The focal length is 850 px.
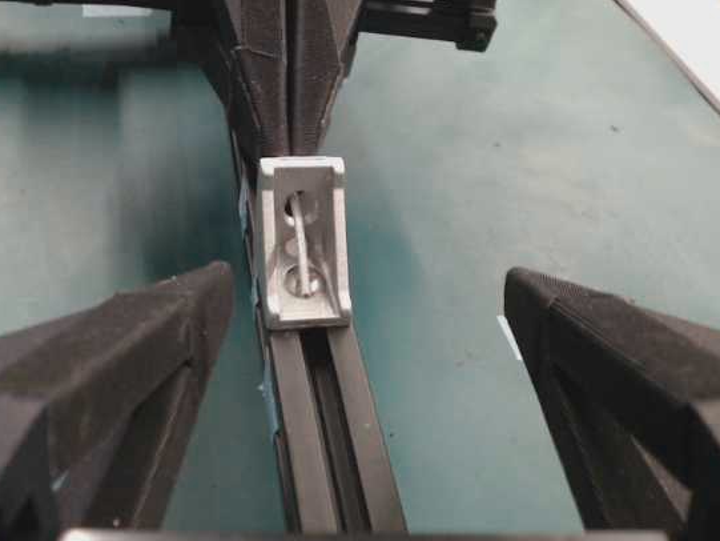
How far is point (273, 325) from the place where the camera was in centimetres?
18.5

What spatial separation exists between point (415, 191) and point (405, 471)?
11.4 centimetres

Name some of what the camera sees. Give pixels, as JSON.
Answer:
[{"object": "thin pale wire", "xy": [304, 244]}]

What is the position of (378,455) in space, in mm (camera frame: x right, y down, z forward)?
(4, 36, 165)

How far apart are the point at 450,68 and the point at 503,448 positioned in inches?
7.57

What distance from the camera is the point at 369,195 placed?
286 millimetres

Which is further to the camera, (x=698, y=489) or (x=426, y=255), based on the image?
(x=426, y=255)

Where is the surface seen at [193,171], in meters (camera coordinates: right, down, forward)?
(-0.056, -0.033, 0.283)

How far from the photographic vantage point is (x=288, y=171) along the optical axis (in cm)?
18.7

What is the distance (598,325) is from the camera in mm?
125

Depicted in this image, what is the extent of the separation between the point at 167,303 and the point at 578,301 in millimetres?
65

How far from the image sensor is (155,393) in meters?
0.139

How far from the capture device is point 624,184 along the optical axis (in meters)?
0.307

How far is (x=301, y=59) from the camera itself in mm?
189

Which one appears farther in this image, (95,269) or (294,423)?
(95,269)

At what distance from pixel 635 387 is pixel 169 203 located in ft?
0.617

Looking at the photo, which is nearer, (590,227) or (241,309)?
(241,309)

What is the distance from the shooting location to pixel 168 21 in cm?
35.7
